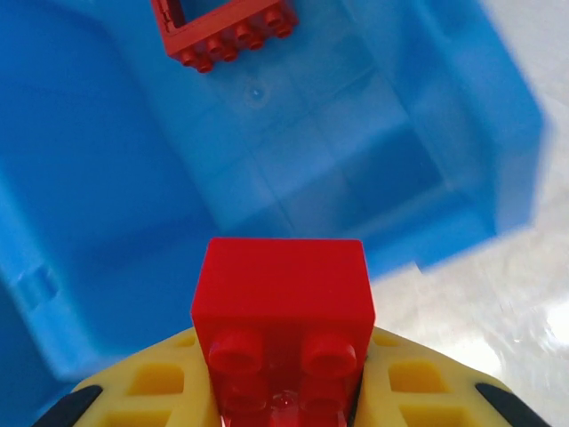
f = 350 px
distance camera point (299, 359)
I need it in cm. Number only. 6.5
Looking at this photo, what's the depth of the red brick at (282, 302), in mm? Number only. 60
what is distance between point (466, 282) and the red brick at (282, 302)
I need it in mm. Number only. 158
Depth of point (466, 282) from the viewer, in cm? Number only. 18.3
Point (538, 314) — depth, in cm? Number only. 17.5
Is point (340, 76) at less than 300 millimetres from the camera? yes
